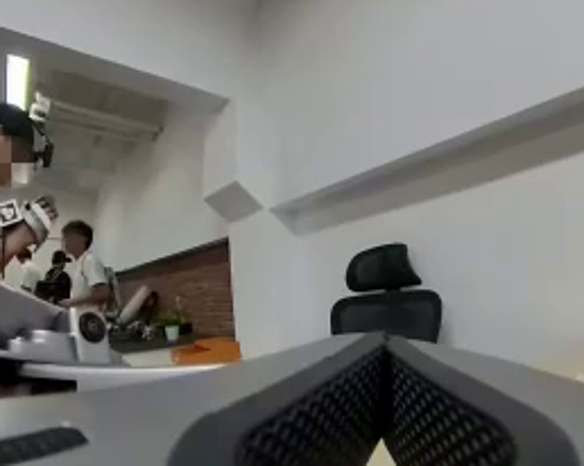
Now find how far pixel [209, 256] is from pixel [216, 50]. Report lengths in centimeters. 151.2
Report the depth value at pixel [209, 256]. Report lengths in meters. 2.719
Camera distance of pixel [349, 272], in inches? 56.2
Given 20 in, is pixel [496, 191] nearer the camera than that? No.
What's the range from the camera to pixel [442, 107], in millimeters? 1007
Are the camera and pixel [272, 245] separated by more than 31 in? Yes.
